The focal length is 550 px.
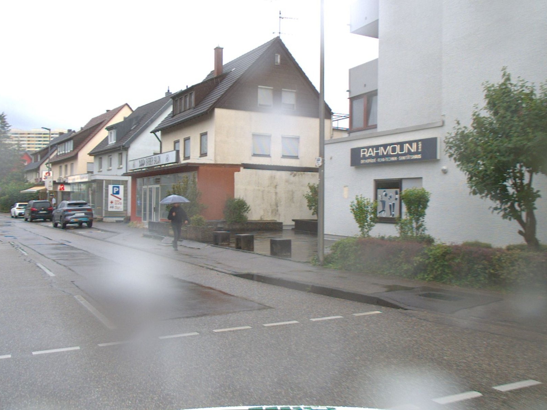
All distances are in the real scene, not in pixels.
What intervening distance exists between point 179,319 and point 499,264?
5.39 m

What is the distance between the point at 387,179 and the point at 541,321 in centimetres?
1108

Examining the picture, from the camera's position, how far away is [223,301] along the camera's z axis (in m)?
8.81

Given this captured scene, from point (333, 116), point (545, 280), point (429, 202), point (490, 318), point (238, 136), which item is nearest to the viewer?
point (490, 318)

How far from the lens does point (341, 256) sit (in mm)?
13344

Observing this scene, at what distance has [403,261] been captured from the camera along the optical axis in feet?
35.8

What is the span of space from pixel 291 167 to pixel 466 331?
22.5 metres

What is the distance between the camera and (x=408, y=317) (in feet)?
24.6

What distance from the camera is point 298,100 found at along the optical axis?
1289 inches

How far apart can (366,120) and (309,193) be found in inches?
221

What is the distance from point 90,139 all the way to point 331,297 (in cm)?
5518

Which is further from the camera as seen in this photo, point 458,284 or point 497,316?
point 458,284

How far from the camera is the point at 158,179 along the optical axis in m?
32.5

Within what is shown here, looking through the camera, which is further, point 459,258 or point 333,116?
point 333,116

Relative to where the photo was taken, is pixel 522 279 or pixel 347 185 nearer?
pixel 522 279

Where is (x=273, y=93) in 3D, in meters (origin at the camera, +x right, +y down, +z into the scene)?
(0.00, -6.20, 31.97)

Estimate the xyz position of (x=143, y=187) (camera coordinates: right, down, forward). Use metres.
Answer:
(-8.28, -1.06, 35.10)

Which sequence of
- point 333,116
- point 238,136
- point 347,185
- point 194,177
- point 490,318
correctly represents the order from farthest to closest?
point 333,116 > point 238,136 > point 194,177 > point 347,185 > point 490,318

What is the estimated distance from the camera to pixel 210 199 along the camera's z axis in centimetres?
2687

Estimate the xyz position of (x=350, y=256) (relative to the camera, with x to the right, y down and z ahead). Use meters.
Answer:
(1.71, 1.08, 12.21)

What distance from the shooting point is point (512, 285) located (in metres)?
9.27

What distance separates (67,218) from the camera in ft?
113

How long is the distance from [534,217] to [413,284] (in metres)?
5.04
